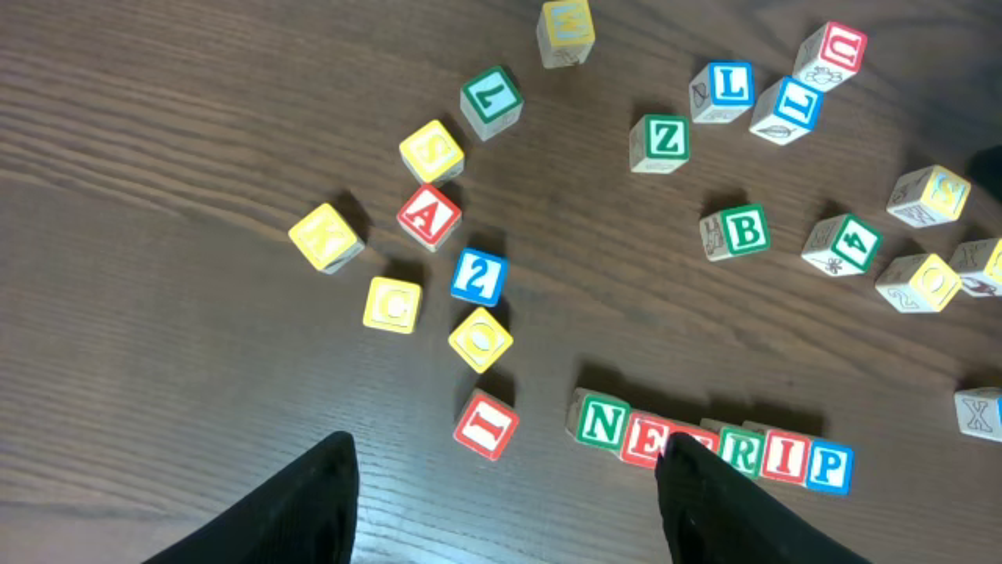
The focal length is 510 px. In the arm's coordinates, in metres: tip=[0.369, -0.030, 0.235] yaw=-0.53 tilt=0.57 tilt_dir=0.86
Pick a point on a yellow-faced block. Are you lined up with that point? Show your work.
Yellow-faced block: pixel (481, 342)
Spot straight below the gripper: (459, 372)
Gap right in the image ~ 0.011 m
Gap up in the image ~ 0.020 m
Image right, in the arm's axes = (cos(yaw), sin(yaw)) = (cos(-0.53), sin(-0.53)) = (0.863, -0.506)
Image up, in the arm's axes = (-sin(yaw), cos(yaw)) = (0.506, 0.863)
Move = gap right * image right + gap up * image up = 0.011 * (0.863, -0.506) + 0.020 * (0.506, 0.863) = (0.020, 0.012) m
New position = tip + move = (0.369, -0.030) + (0.020, 0.012) = (0.389, -0.018) m
Distance to move = sqrt(0.020**2 + 0.012**2) = 0.023 m
Lined up (within 0.02 m)? 0.023 >= 0.02, so no
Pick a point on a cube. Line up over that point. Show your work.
Cube: pixel (843, 242)
Spot straight below the gripper: (459, 372)
Gap right in the image ~ 0.250 m
Gap up in the image ~ 0.089 m
Image right, in the arm's axes = (cos(yaw), sin(yaw)) = (cos(-0.53), sin(-0.53)) = (0.863, -0.506)
Image up, in the arm's axes = (-sin(yaw), cos(yaw)) = (0.506, 0.863)
Move = gap right * image right + gap up * image up = 0.250 * (0.863, -0.506) + 0.089 * (0.506, 0.863) = (0.261, -0.050) m
New position = tip + move = (0.369, -0.030) + (0.261, -0.050) = (0.630, -0.080) m
Distance to move = sqrt(0.261**2 + (-0.050)**2) = 0.266 m
Lined up before the move (within 0.02 m)? 0.266 >= 0.02, so no
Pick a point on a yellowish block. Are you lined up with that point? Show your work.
Yellowish block: pixel (329, 243)
Spot straight below the gripper: (459, 372)
Gap right in the image ~ -0.080 m
Gap up in the image ~ 0.078 m
Image right, in the arm's axes = (cos(yaw), sin(yaw)) = (cos(-0.53), sin(-0.53)) = (0.863, -0.506)
Image up, in the arm's axes = (-sin(yaw), cos(yaw)) = (0.506, 0.863)
Move = gap right * image right + gap up * image up = -0.080 * (0.863, -0.506) + 0.078 * (0.506, 0.863) = (-0.030, 0.108) m
New position = tip + move = (0.369, -0.030) + (-0.030, 0.108) = (0.339, 0.078) m
Distance to move = sqrt((-0.030)**2 + 0.108**2) = 0.112 m
Lined up (within 0.02 m)? 0.112 >= 0.02, so no
